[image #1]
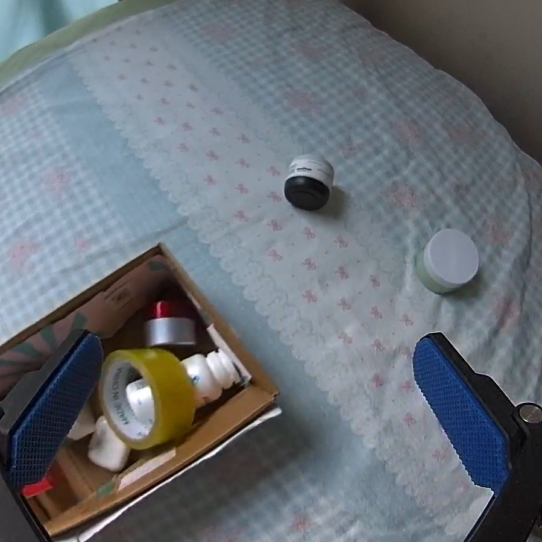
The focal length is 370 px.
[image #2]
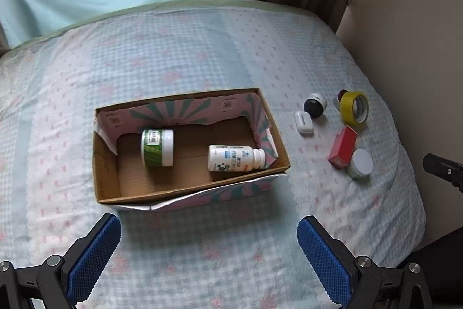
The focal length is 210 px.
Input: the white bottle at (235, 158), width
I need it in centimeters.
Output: 4.8
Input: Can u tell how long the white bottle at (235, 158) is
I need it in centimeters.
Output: 11.2
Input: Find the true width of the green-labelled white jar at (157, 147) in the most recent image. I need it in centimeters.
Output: 5.7
